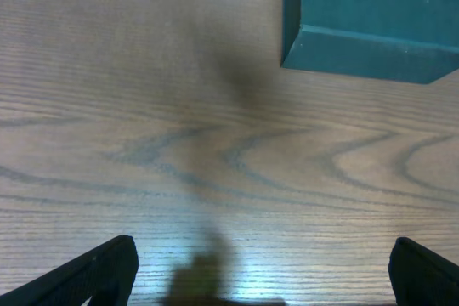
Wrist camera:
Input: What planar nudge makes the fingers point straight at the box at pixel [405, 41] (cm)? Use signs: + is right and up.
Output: (14.3, 5.3)
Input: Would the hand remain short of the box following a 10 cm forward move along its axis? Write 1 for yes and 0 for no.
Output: 1
